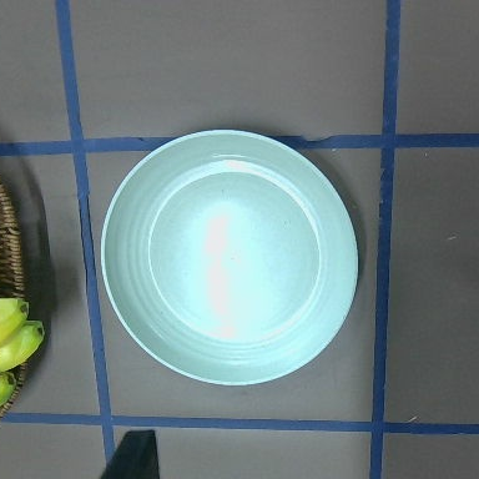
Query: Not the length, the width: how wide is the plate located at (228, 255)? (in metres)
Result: around 0.196 metres
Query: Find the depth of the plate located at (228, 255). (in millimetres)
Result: around 461 millimetres
